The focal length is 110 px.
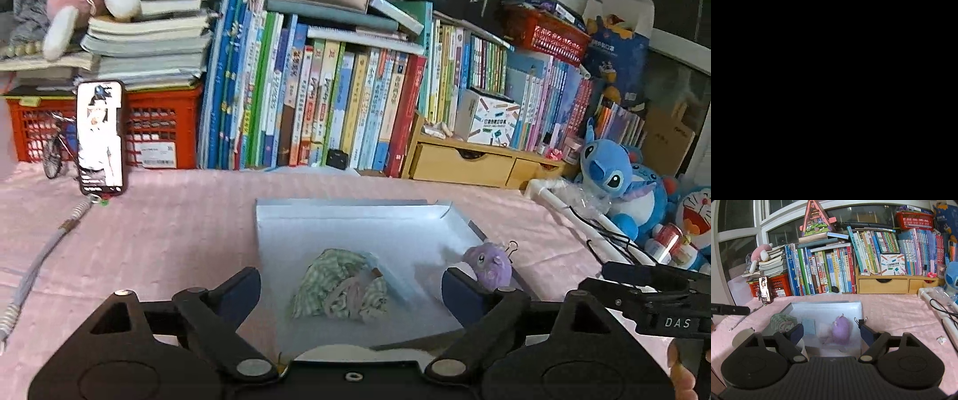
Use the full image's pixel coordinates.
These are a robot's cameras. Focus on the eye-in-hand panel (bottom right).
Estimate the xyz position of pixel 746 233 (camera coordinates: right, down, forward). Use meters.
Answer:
(-0.684, -0.514, 0.596)

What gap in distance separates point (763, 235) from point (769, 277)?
0.503 metres

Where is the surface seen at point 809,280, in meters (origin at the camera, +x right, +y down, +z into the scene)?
(-0.128, -0.097, 0.619)

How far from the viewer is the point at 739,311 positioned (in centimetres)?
18.5

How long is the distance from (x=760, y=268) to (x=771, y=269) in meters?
0.093

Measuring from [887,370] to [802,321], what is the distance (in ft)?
1.232

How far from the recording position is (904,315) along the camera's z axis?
33.9 centimetres

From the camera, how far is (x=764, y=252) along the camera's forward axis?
56.9 centimetres

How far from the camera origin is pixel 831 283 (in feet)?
2.038

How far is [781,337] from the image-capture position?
80 mm

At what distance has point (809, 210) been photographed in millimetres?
500

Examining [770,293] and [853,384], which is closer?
[853,384]

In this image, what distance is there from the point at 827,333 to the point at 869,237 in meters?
0.470

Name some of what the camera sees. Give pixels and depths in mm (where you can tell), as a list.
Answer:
- binder clip (861, 321): 306 mm
- shallow white box (857, 307)
- white tube (933, 304)
- purple plush toy (841, 329): 261 mm
- bundled green checked cloth (781, 323): 319 mm

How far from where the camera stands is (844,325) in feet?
0.877

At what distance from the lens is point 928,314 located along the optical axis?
305 millimetres

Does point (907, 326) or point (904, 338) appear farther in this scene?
point (907, 326)
